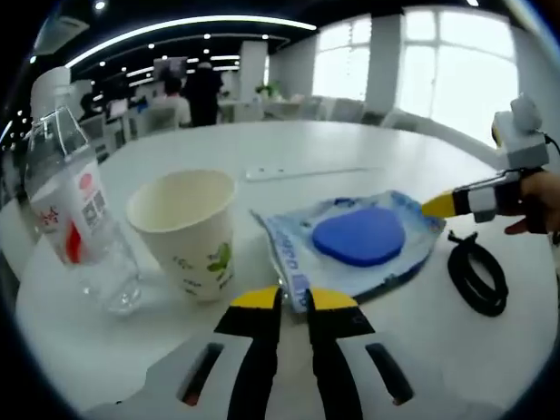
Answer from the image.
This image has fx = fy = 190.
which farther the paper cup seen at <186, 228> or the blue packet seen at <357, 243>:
blue packet
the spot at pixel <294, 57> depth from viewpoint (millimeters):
3985
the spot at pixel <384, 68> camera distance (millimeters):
1981
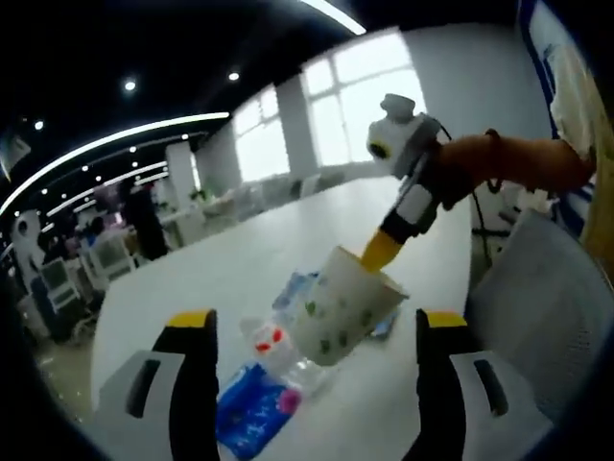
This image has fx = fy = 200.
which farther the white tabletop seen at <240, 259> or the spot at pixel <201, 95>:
spot at pixel <201, 95>
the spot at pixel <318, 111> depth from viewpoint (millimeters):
2756
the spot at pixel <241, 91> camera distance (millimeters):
3576
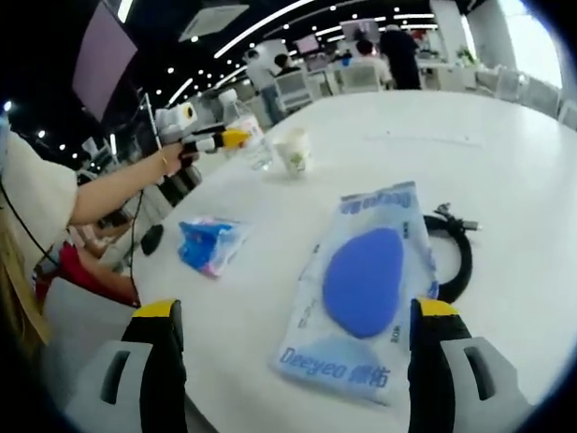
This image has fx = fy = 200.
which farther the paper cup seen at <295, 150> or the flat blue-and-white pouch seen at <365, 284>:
paper cup
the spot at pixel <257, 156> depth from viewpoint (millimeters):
370
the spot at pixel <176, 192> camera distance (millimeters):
1587
